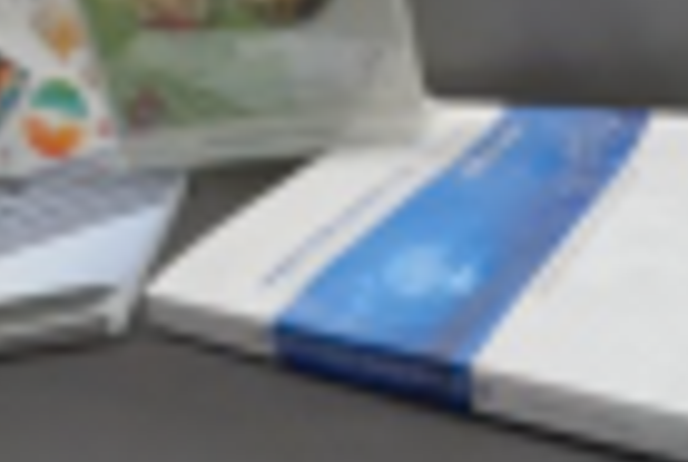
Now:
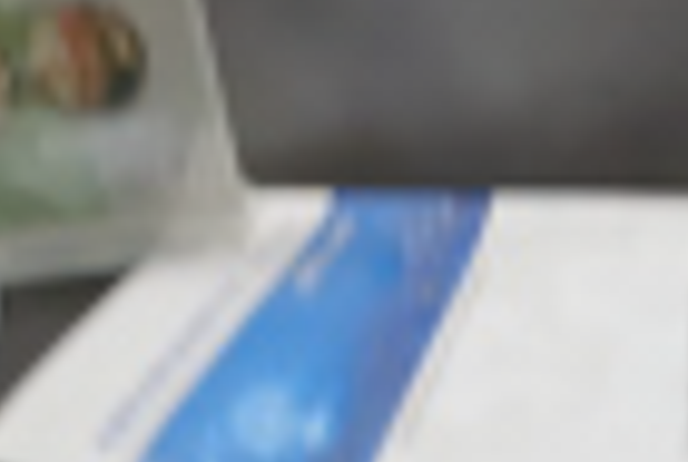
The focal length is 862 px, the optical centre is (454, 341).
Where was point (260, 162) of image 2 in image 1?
[442, 77]
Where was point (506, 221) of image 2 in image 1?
[661, 132]
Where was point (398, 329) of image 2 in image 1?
[548, 210]
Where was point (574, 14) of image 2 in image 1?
out of view
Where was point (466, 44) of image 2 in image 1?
out of view
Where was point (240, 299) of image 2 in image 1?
[409, 181]
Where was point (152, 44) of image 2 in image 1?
out of view
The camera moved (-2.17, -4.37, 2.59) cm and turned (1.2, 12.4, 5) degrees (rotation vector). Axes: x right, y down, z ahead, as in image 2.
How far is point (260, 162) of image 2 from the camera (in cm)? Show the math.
Match in image 1: (442, 77)
Lens distortion: too large to triangulate
Estimated depth ≈ 47.5 cm
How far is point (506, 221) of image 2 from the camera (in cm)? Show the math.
Match in image 1: (661, 132)
Lens distortion: too large to triangulate
Estimated depth ≈ 40.6 cm
